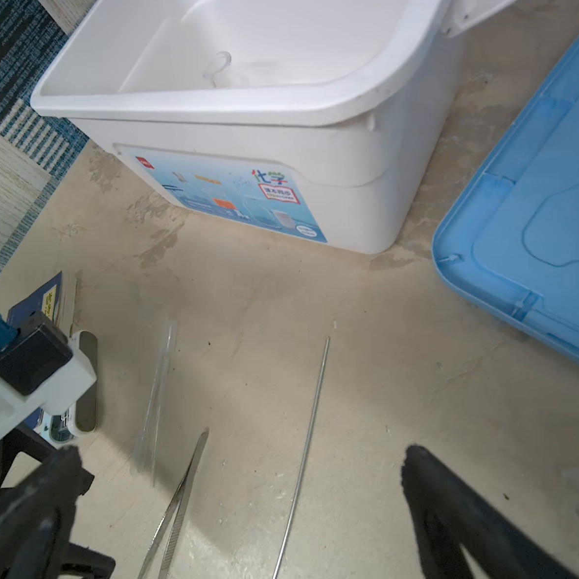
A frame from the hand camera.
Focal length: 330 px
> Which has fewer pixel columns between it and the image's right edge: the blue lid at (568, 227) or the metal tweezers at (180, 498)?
the blue lid
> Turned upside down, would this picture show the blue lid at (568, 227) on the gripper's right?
no
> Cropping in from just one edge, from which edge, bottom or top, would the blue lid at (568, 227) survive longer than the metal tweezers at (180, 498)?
bottom
